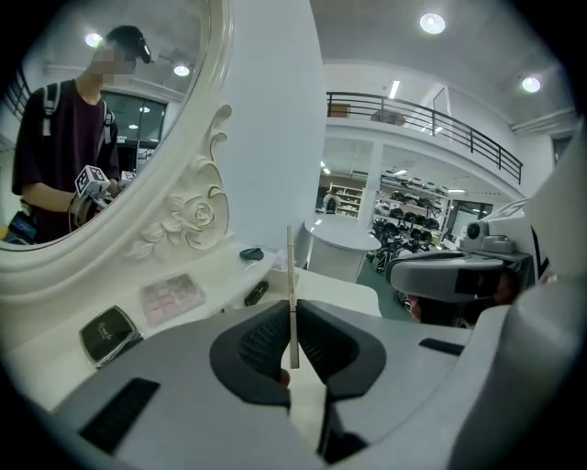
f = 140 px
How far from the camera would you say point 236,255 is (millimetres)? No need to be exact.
303
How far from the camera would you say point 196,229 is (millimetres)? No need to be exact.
233
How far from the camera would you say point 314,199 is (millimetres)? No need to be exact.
1487
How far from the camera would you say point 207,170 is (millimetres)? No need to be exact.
234
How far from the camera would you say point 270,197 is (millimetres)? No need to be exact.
528
